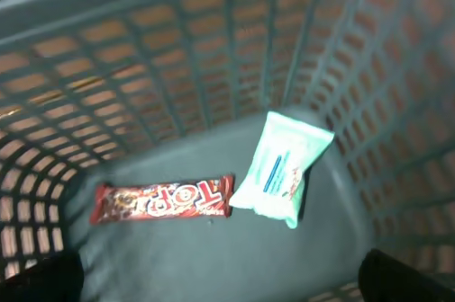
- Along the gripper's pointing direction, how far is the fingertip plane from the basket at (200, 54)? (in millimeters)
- I'd say 194 millimetres.
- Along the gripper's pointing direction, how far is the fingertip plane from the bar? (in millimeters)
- I'd say 231 millimetres.
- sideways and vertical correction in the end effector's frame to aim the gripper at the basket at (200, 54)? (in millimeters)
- You'd move 16 millimetres to the left and 45 millimetres up.
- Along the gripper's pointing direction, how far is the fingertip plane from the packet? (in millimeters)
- I'd say 240 millimetres.
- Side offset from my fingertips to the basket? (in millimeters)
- 16 millimetres to the left.
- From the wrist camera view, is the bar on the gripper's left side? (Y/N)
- Y
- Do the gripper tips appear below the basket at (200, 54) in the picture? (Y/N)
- Y.
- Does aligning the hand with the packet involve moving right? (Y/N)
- Y
